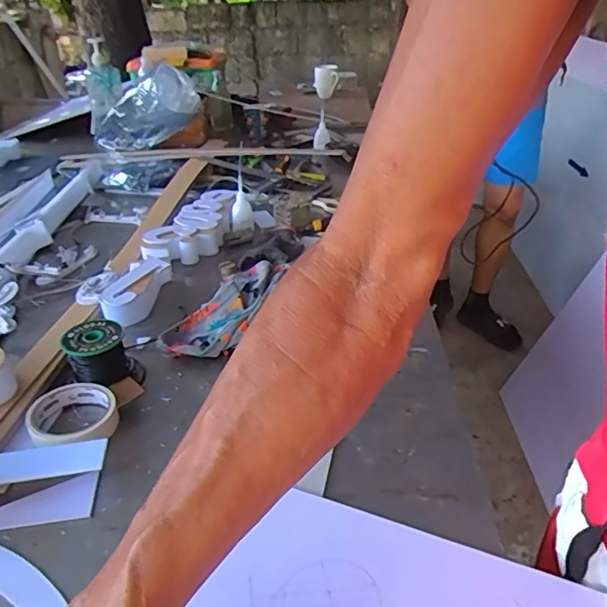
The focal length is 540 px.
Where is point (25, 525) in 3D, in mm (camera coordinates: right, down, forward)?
(-251, 199, 475)

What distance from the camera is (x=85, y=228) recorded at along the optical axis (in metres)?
1.069

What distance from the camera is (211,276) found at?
2.942 feet

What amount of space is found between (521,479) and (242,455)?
1.430m

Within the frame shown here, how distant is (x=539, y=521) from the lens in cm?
136.6

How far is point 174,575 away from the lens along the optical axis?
0.249 m

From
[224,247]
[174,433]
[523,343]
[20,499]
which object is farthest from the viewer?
[523,343]

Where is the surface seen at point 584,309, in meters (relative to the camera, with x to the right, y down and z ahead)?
(0.823, 0.019, 1.609)

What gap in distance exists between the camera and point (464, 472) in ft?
1.684

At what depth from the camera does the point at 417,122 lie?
0.819 feet

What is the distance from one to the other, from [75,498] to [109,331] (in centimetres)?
20.1

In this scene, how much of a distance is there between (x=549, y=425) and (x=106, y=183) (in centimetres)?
131.9

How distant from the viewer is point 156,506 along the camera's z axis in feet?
0.860

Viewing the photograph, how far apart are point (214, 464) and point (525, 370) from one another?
5.155 feet

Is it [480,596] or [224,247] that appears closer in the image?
[480,596]

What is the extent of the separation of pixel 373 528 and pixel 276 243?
56.5cm

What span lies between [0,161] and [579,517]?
151.7 centimetres

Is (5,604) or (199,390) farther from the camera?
(199,390)

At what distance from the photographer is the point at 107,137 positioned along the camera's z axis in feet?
5.019

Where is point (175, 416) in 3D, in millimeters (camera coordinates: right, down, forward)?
(-142, 125, 592)

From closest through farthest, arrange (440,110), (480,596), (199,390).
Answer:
(440,110)
(480,596)
(199,390)

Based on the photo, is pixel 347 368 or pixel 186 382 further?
pixel 186 382

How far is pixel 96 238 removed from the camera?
103.6 cm
